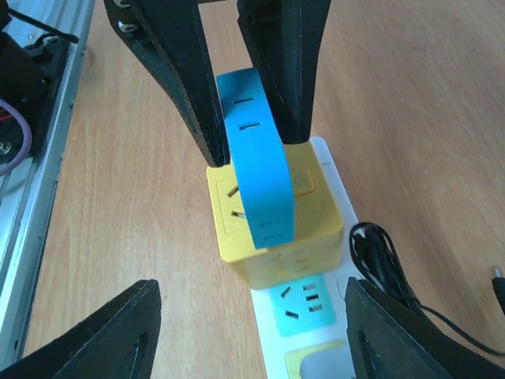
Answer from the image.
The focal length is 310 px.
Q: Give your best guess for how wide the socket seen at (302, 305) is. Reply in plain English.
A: The real width of the socket seen at (302, 305) is roughly 34 millimetres.
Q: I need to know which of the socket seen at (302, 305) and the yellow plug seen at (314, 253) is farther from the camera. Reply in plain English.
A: Given the socket seen at (302, 305) and the yellow plug seen at (314, 253), the farther one from the lens is the socket.
